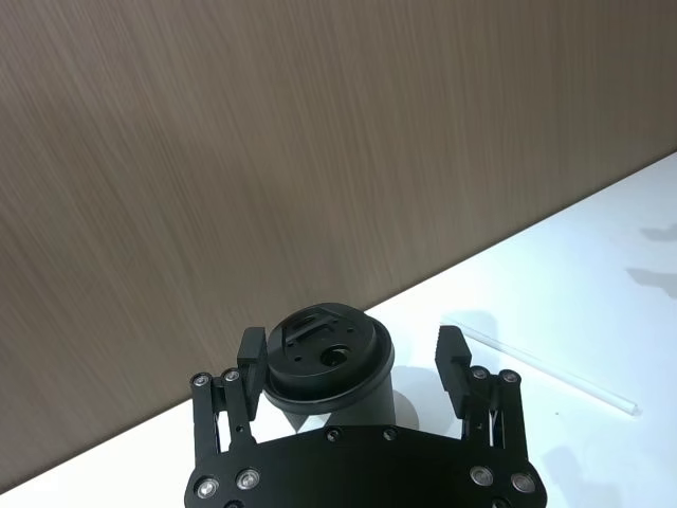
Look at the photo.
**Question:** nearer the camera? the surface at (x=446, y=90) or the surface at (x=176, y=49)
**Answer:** The surface at (x=176, y=49)

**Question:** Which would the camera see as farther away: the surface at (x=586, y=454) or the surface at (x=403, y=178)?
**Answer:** The surface at (x=403, y=178)

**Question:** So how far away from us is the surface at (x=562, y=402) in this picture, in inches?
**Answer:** 12.0 inches

